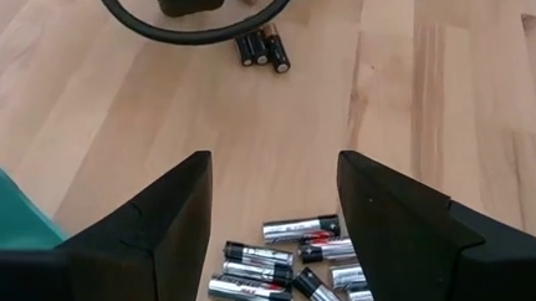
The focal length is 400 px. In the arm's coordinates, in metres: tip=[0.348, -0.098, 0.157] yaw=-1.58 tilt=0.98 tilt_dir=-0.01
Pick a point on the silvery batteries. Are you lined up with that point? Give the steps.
Silvery batteries: pixel (286, 274)
Going straight down, the gripper lands at: (257, 289)
Gap right in the image ≈ 0.018 m
Gap up in the image ≈ 0.009 m
Image right, in the arm's axes = (cos(yaw), sin(yaw)) = (cos(-1.58), sin(-1.58)) = (-0.009, -1.000)
Image up, in the arm's axes = (-sin(yaw), cos(yaw)) = (1.000, -0.009)
Move = gap right * image right + gap up * image up = 0.018 * (-0.009, -1.000) + 0.009 * (1.000, -0.009) = (0.009, -0.018) m
Target = tip + move = (0.348, -0.098) + (0.009, -0.018) = (0.357, -0.116) m
Length of the move = sqrt(0.009^2 + (-0.018)^2) = 0.02012 m
Lined up (within 0.02 m)? 0.02012 >= 0.02, so no
